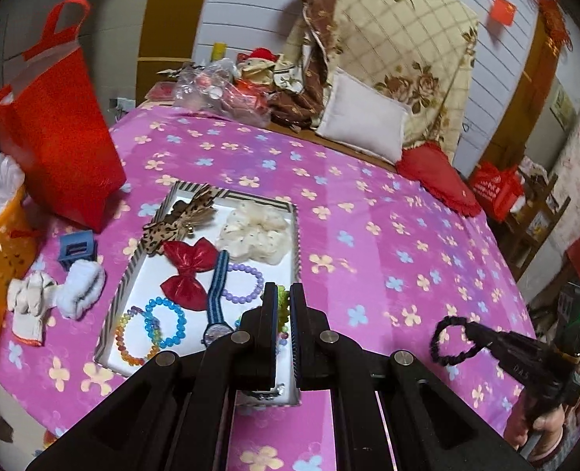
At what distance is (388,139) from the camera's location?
949 millimetres

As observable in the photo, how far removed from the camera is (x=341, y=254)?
0.435m

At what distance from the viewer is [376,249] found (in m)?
0.476

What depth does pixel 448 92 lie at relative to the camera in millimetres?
823

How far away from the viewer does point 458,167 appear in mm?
1241

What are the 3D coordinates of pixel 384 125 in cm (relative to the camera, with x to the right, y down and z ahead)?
(42.9, -49.2, 94.5)

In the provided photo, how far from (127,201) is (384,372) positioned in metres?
0.461

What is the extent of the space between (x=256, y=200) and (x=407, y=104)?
106.0cm

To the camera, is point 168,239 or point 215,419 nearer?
point 215,419

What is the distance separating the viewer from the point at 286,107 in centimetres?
85.5

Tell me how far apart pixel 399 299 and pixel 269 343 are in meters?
0.390

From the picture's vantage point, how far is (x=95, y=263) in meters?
0.242

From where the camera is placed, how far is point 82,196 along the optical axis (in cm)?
23.5

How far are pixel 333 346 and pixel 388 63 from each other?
3.963ft

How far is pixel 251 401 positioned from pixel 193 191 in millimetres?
351

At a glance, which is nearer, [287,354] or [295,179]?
[287,354]

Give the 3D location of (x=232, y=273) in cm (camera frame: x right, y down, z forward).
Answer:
(-8.3, 5.5, 33.9)

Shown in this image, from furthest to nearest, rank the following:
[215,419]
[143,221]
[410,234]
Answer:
[410,234] > [143,221] > [215,419]

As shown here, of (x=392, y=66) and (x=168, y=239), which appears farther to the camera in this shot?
(x=392, y=66)

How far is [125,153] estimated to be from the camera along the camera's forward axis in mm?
458

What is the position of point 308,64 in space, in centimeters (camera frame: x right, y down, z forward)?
(8.4, -70.3, 81.1)

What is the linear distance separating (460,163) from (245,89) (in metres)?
1.341

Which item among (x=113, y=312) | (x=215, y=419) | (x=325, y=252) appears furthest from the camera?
(x=325, y=252)
